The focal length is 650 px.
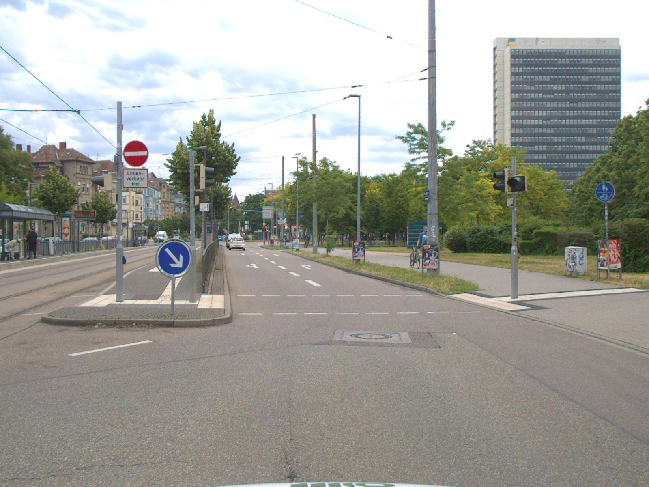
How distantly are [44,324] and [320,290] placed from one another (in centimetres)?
938

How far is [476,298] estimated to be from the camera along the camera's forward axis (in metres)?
17.0

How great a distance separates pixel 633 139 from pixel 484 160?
19000mm

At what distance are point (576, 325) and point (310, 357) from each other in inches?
227

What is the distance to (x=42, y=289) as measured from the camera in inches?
744

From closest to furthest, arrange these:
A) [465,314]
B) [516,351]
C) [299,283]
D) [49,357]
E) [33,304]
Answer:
1. [49,357]
2. [516,351]
3. [465,314]
4. [33,304]
5. [299,283]

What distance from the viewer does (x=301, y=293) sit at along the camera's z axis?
59.7 feet

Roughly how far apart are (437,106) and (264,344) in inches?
679

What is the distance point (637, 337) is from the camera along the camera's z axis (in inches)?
406

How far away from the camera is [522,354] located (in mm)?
9126

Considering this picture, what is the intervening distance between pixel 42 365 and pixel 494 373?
213 inches

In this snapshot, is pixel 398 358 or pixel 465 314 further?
pixel 465 314

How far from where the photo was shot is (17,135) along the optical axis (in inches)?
2039

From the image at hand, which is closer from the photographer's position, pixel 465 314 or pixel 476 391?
pixel 476 391

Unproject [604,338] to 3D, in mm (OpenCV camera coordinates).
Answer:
(4451, 1435, 10551)

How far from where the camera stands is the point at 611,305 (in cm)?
1413

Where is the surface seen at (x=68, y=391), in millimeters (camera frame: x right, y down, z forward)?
(-2556, 1411, 6487)

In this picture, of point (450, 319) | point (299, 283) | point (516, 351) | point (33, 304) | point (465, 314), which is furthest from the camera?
point (299, 283)

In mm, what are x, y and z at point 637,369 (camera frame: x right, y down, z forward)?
(3780, 1456, 8038)

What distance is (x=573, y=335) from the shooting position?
10545 millimetres

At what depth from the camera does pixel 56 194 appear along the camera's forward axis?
46.3 meters

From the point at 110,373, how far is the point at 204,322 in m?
4.12

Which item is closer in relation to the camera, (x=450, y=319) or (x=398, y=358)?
(x=398, y=358)
